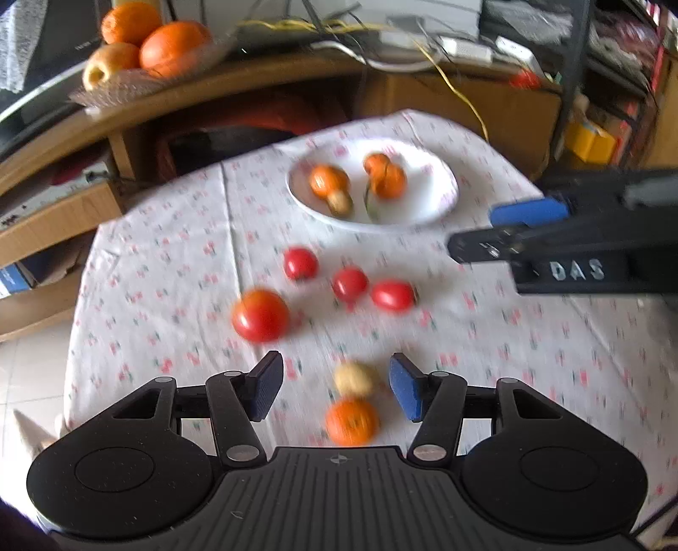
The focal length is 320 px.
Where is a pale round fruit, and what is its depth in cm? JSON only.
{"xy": [355, 379], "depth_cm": 19.7}
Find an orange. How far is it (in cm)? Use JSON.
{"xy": [352, 422], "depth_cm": 17.8}
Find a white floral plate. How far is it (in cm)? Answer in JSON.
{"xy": [441, 187], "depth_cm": 32.8}
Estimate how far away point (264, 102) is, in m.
0.44
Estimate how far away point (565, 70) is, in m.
0.45
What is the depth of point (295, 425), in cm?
19.8
